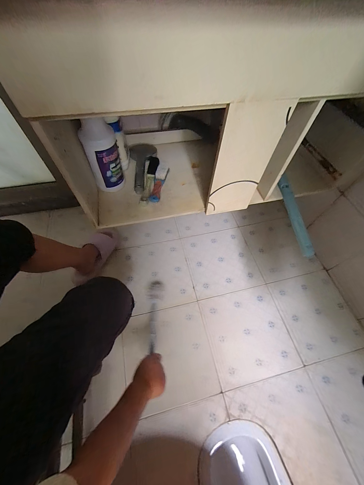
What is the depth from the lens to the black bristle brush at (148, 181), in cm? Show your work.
Edge pixels: (153, 156), (146, 202)
True span across the view ≈ 14.5 cm
Span in the image = √((153 − 146)² + (202 − 156)²) = 47 px
Focal length ≈ 190 px
Depth = focal length × true span / span in the image = 190 × 14.5 / 47 = 58.6 cm
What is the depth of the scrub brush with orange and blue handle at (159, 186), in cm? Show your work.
Edge pixels: (164, 167), (152, 202)
True span across the view ≈ 11.5 cm
Span in the image = √((164 − 152)² + (202 − 167)²) = 37 px
Depth = focal length × true span / span in the image = 190 × 11.5 / 37 = 59.1 cm
